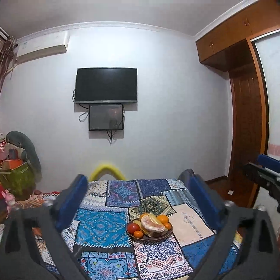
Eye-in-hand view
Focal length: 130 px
From the lens, the wooden wardrobe at pixel (246, 129) is about 1.6 m away.
Looking through the camera, the wall television at pixel (106, 85) is about 1.4 m away.
The camera sees the red tomato at pixel (133, 226) at a depth of 0.4 m.
